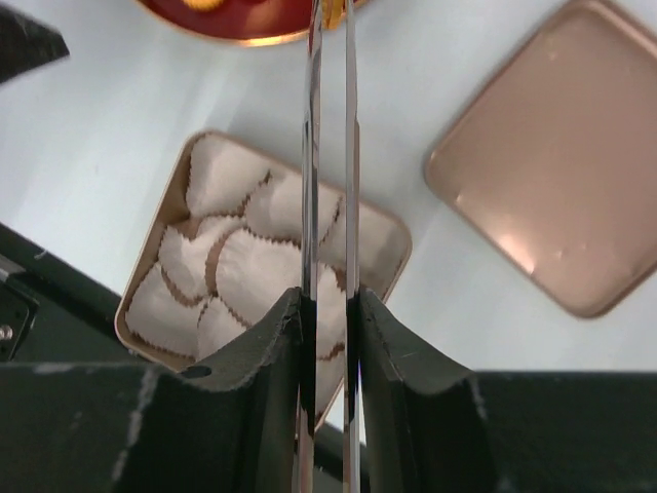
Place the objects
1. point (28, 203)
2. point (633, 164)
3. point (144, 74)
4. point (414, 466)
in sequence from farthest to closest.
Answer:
point (28, 203)
point (144, 74)
point (633, 164)
point (414, 466)

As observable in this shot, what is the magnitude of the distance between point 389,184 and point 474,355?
0.159 meters

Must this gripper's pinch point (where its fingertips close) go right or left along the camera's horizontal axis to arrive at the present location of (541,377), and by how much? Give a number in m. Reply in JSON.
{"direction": "right", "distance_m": 0.019}

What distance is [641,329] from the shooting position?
0.312 m

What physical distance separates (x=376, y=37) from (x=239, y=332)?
26.3cm

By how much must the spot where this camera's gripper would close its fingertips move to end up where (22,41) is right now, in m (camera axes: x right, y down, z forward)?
(-0.148, -0.116, 0.041)

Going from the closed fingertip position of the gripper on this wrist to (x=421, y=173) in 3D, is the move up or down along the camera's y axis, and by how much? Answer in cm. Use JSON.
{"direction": "up", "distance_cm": 7.8}

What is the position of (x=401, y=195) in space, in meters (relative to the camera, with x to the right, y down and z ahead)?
(0.056, -0.044, 0.328)

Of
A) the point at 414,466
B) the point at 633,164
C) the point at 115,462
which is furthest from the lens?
the point at 633,164

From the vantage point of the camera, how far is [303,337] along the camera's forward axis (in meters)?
0.125

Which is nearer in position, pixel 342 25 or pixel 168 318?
pixel 342 25

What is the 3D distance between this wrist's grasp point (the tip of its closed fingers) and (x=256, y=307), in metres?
0.203

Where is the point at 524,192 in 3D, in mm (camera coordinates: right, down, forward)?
(149, -44, 312)

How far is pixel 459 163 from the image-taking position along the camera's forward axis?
0.316 metres

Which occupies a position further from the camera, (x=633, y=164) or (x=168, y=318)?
(x=168, y=318)

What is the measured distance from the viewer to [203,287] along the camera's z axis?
1.111 ft

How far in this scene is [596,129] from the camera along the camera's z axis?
30.0 cm

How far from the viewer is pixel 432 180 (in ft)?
1.047

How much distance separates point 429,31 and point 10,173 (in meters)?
0.401

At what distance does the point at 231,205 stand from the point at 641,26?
334 millimetres

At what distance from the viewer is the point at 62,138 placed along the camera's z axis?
1.205 feet

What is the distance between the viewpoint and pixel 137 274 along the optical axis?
31.4cm

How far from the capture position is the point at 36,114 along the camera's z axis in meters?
0.368

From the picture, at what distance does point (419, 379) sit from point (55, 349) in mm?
434

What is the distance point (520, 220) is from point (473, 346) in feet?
0.360

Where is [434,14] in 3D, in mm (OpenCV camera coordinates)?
(79, -183, 311)

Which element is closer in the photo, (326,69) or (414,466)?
(414,466)
